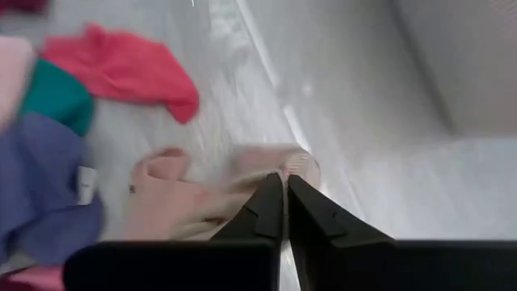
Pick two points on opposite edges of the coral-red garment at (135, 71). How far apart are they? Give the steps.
Real size ≈ 15.2 cm
Edge pixels: (45, 43), (197, 90)
Size in pixels = √((197 − 45)² + (90 − 43)²) = 159 px
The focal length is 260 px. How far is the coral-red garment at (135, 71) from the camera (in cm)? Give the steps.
Depth = focal length × real size ÷ size in pixels = 260 × 15.2 ÷ 159 = 24.9 cm
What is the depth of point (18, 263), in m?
0.244
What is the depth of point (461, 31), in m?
0.225
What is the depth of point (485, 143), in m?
0.304
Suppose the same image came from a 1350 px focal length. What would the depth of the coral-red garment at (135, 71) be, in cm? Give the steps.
Depth = focal length × real size ÷ size in pixels = 1350 × 15.2 ÷ 159 = 129.1 cm
